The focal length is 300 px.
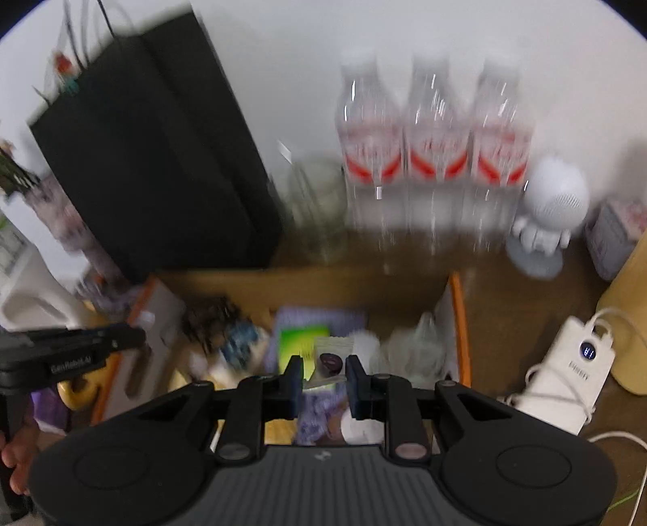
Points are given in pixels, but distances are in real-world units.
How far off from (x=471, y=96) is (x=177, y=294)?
395 mm

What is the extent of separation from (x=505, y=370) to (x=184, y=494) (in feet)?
0.946

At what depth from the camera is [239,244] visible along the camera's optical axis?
0.310 m

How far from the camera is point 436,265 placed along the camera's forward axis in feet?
1.097

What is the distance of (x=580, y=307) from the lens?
25.4cm

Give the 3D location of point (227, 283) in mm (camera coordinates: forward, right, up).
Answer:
(308, -103, 9)

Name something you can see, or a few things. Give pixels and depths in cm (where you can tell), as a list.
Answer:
- white power bank [566,372]: 18.9 cm
- white figurine [546,211]: 23.6 cm
- glass jar [316,202]
- green packet [295,344]: 27.8 cm

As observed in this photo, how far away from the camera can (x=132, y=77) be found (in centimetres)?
15.9

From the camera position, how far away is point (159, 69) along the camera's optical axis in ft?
0.551

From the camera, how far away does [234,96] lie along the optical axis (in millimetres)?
264

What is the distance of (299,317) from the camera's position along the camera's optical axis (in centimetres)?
31.8

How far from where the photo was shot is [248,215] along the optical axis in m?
0.322

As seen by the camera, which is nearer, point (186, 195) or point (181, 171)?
point (181, 171)

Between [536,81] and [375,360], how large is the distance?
32.3cm

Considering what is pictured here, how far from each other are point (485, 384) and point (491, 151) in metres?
0.216

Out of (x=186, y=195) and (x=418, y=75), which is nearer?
(x=418, y=75)

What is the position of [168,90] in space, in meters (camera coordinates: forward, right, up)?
(0.183, -0.129, 0.166)
